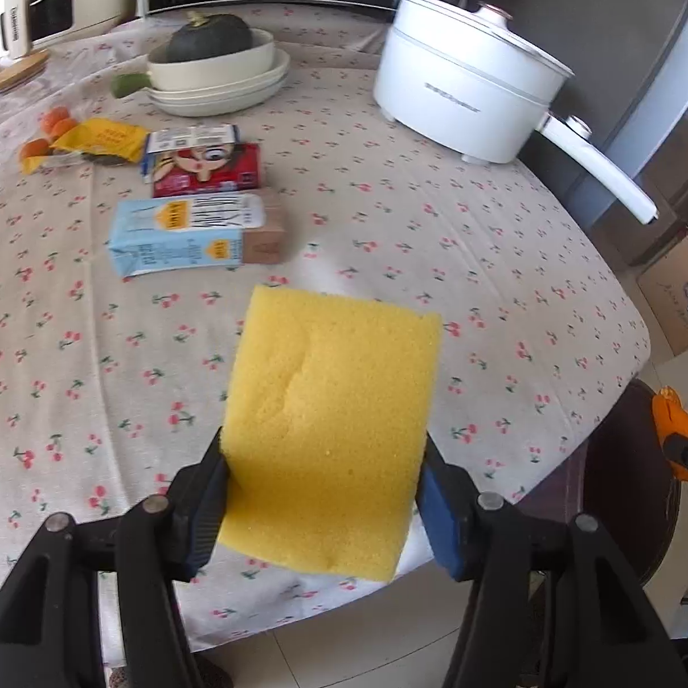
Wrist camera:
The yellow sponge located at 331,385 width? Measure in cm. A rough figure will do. Around 6cm.
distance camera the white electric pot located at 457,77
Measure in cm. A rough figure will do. Around 26cm.
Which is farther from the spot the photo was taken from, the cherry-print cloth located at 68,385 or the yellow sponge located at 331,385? The cherry-print cloth.
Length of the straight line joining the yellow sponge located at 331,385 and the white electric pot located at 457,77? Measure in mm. Around 360mm.
